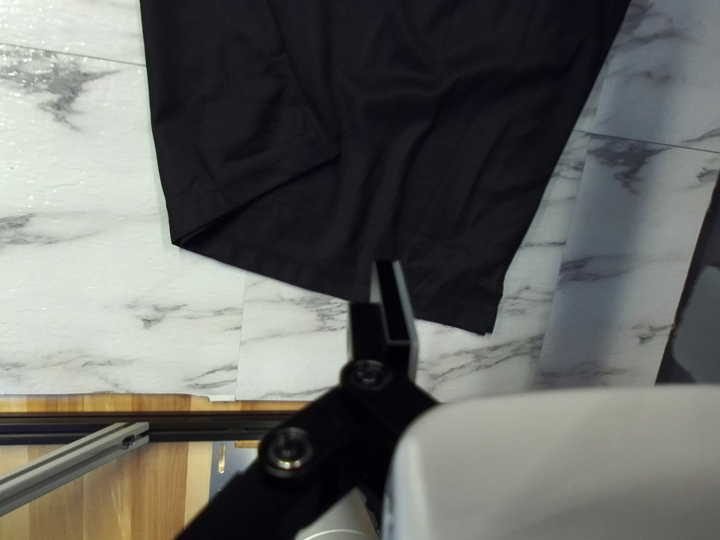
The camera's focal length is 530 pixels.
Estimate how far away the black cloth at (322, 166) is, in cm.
46.8
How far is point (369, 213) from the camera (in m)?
0.462
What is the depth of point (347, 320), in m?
0.484
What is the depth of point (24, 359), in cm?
43.3
